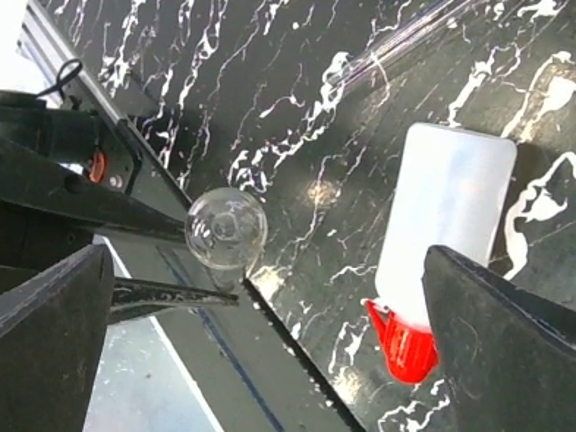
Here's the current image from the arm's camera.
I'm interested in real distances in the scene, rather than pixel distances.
spatial distance point [166, 177] to point [223, 150] = 9.5 centimeters
d(point [245, 125], point [333, 198]) = 11.5 centimeters
camera depth of point [523, 397] = 9.3 centimeters
distance between point [81, 62] and point [110, 404] = 41.5 centimeters
point [245, 125] depth from viewpoint = 48.8 centimeters
point [81, 62] depth (from camera) = 70.1 centimeters
distance from camera to point [333, 198] = 42.2 centimeters
point [166, 177] depth value = 57.6 centimeters
